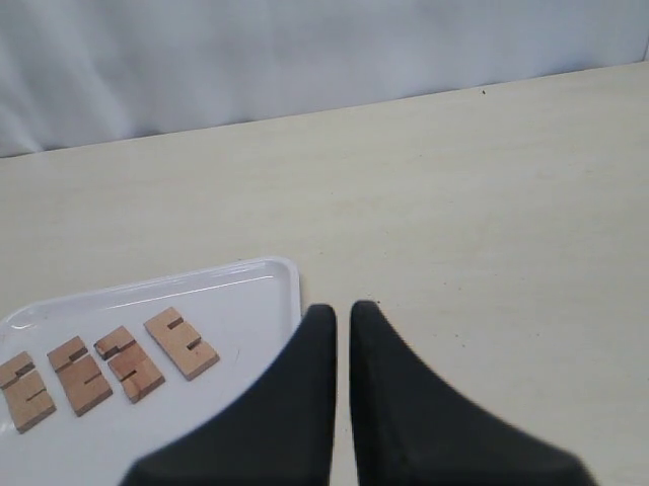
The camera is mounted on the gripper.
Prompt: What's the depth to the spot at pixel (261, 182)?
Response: The depth is 0.565 m.

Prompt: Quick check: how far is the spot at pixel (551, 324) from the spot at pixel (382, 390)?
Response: I get 0.295 m.

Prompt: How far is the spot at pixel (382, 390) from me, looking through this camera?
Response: Approximately 0.077 m.

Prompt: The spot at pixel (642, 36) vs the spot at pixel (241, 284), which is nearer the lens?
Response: The spot at pixel (241, 284) is closer to the camera.

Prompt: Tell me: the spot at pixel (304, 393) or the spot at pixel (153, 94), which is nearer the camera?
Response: The closer one is the spot at pixel (304, 393).

